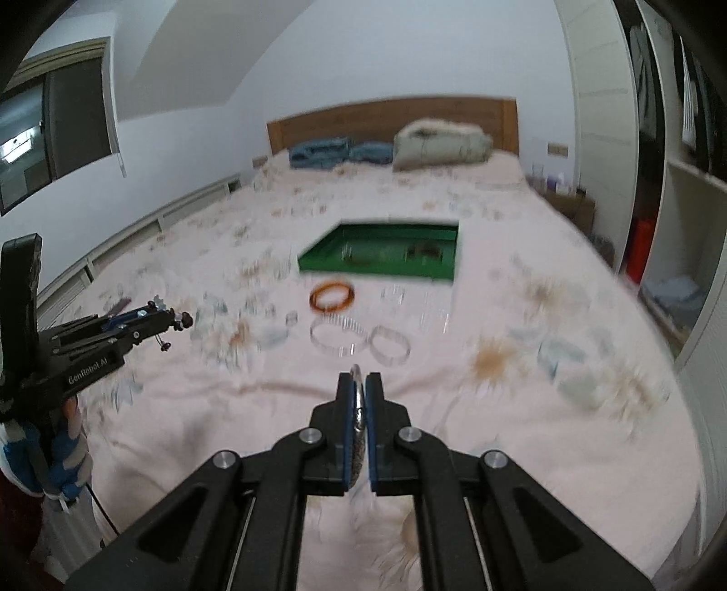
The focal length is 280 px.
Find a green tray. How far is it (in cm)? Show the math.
Pixel: (382, 247)
Edges: (315, 243), (455, 252)
Apparent size = √((455 - 315)² + (252 - 243)²) = 140 px
True size ≈ 30.5 cm
Depth = focal length · true size / apparent size = 280 · 30.5 / 140 = 61.0 cm
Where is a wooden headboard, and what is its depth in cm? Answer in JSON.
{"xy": [380, 120], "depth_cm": 162.2}
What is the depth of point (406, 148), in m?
1.303
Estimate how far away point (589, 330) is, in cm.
29.4
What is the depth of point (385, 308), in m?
0.415
